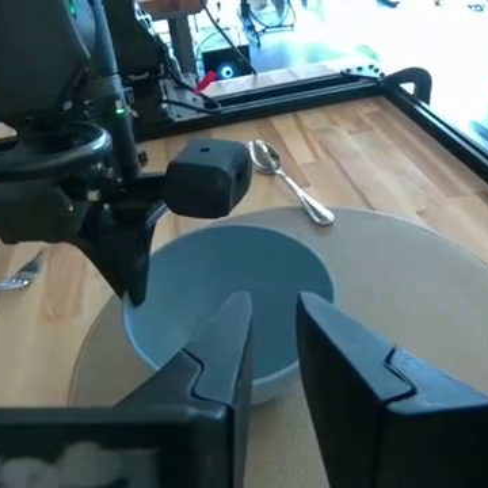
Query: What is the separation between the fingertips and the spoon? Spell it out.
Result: Forty-three centimetres
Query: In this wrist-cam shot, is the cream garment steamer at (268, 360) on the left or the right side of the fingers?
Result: Cream garment steamer not visible
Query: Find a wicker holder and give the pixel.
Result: Not visible
